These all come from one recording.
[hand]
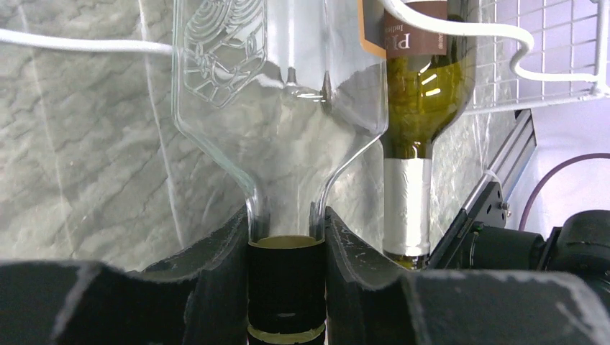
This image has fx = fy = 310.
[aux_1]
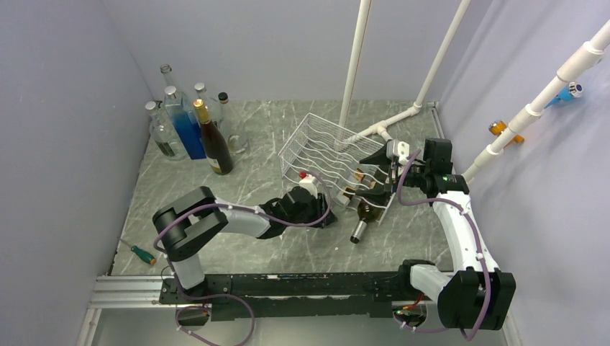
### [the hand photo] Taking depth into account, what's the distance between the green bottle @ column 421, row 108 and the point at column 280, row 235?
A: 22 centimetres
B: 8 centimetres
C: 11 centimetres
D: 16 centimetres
C

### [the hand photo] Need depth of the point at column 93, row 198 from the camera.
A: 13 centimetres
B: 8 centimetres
A

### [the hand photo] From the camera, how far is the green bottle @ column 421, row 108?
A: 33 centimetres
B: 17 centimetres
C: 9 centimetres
B

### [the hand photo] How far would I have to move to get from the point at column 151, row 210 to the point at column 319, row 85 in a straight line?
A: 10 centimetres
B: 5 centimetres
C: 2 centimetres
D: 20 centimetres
A

